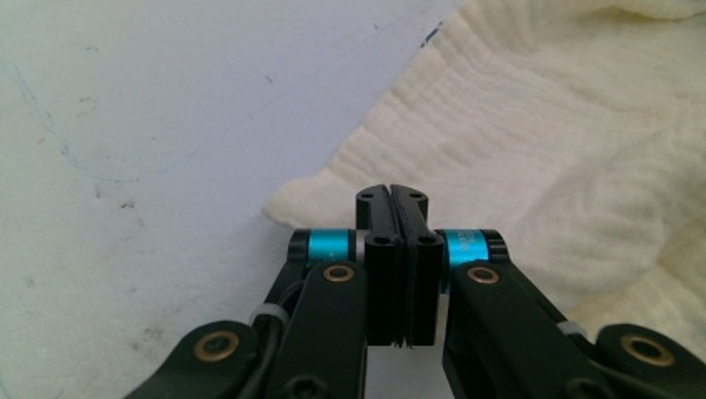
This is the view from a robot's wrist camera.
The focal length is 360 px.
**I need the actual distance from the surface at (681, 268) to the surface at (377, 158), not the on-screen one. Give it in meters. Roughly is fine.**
Approximately 0.11 m.

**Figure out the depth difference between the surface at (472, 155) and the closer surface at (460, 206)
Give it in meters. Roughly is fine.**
Approximately 0.02 m.

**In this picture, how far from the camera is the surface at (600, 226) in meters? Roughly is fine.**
Approximately 0.11 m.

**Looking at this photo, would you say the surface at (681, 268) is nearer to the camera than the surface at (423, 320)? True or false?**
False.

